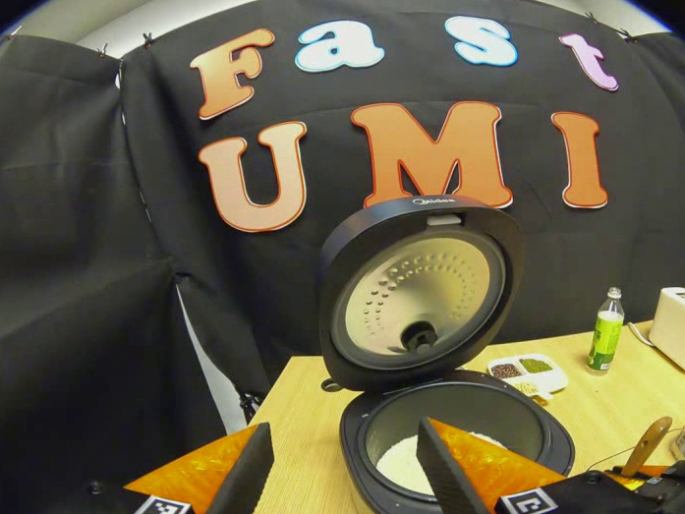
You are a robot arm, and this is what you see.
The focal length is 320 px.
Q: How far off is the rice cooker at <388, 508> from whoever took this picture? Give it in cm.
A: 18.2 centimeters
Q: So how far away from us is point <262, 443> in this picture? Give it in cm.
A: 11.4 centimeters
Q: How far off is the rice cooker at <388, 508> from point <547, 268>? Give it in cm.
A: 74.4 centimeters
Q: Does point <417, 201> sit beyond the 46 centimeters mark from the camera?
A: no
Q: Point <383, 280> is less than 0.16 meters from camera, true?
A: no
